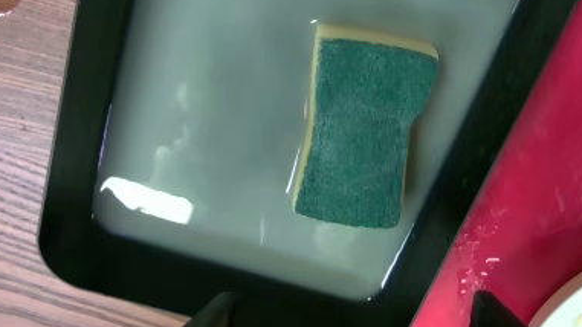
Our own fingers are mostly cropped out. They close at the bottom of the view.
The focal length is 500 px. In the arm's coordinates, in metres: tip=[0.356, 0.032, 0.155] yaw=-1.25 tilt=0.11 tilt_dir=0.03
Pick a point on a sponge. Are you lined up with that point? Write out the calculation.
Sponge: pixel (373, 78)
Going straight down, the gripper lands at: (347, 113)
Error right in the image ≈ 0.011 m
Error up in the image ≈ 0.015 m
Image right, in the arm's axes = (cos(yaw), sin(yaw)) = (cos(-1.25), sin(-1.25)) = (0.315, -0.949)
Image up, in the arm's axes = (-sin(yaw), cos(yaw)) = (0.949, 0.315)
Move = error right * image right + error up * image up = 0.011 * (0.315, -0.949) + 0.015 * (0.949, 0.315) = (0.018, -0.006) m
New position = tip + move = (0.356, 0.032) + (0.018, -0.006) = (0.374, 0.026) m
Distance to move = sqrt(0.018^2 + (-0.006)^2) = 0.019 m
Lined up (within 0.02 m)? 0.019 < 0.02, so yes
